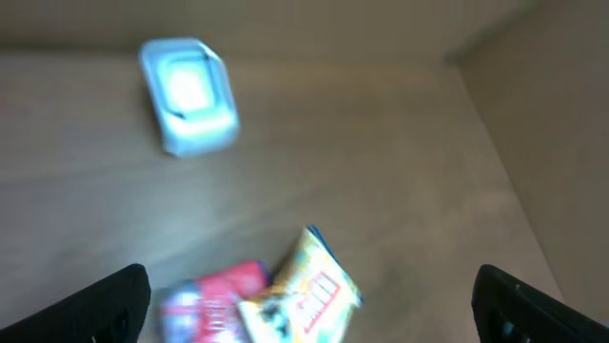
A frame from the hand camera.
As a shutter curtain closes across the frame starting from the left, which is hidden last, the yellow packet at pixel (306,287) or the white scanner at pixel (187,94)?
the yellow packet
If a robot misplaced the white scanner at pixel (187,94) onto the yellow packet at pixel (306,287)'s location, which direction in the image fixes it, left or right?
left
